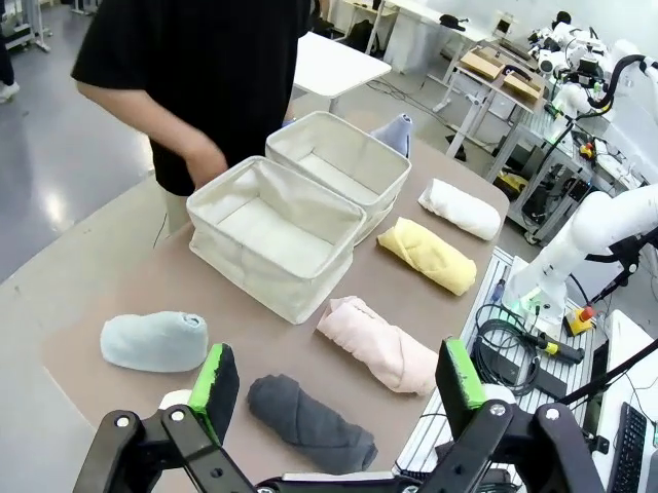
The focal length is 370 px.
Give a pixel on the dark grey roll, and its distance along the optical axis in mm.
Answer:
(309, 421), 491 mm

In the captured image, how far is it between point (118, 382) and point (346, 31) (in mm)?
4475

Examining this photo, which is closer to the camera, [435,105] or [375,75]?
[375,75]

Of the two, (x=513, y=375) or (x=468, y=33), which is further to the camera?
(x=468, y=33)

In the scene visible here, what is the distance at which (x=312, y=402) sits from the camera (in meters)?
0.52

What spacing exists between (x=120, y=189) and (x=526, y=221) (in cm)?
267.6

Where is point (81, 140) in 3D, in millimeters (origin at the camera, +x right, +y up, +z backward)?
(-1696, 756, -2098)

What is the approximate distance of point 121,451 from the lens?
0.273 feet

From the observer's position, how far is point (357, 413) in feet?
1.92

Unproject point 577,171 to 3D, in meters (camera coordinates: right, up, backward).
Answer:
(1.554, 0.490, -1.916)

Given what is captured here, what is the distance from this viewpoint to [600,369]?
0.93 m

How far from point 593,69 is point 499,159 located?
5.330 feet

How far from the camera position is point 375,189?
3.071 feet

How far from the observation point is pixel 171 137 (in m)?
0.66

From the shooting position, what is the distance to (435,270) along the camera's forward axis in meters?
0.77

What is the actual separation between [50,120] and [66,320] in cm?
182.1

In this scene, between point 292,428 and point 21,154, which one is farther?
point 21,154

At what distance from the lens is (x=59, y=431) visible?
3.463 feet
